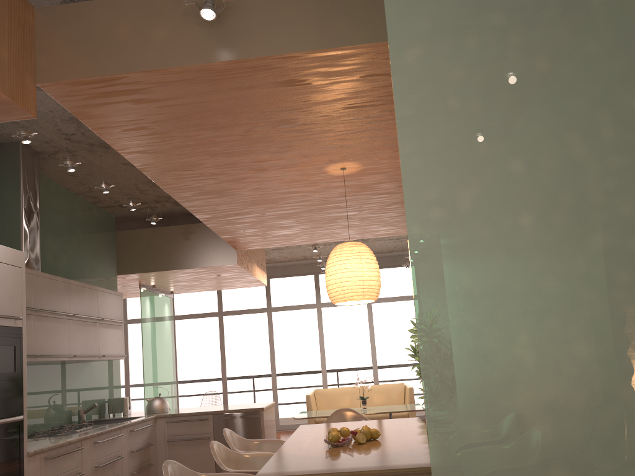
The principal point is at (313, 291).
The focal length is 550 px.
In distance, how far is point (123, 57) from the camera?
263 centimetres

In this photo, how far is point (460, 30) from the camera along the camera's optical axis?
139cm

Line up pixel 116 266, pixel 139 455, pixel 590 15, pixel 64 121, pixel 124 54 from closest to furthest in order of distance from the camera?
pixel 590 15
pixel 124 54
pixel 64 121
pixel 139 455
pixel 116 266

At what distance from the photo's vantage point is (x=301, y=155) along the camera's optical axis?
3.83m

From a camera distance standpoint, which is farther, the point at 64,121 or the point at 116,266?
the point at 116,266

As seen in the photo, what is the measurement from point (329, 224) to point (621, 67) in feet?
15.0

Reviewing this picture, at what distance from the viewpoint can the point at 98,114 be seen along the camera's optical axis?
301 centimetres

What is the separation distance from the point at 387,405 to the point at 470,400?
8.47 m

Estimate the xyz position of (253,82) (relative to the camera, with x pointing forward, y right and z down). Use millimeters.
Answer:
(2797, -304, -1065)

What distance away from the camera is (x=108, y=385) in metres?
6.48

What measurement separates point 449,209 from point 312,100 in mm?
1924

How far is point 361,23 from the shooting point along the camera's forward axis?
254cm

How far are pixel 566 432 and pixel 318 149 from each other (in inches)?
112

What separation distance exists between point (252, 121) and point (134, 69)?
80 centimetres

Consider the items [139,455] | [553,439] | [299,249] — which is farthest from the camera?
[299,249]

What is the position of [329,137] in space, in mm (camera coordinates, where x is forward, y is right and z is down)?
(3570, 106, -1000)

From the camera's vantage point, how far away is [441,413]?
50.7 inches

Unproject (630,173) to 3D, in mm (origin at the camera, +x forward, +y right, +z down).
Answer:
(1313, 762, -282)

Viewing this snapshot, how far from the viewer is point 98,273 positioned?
6478mm

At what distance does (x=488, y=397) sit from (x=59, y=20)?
2677mm

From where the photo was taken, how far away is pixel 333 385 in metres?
10.9

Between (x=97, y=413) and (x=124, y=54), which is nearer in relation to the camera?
(x=124, y=54)

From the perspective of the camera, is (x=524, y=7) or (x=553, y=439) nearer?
(x=553, y=439)
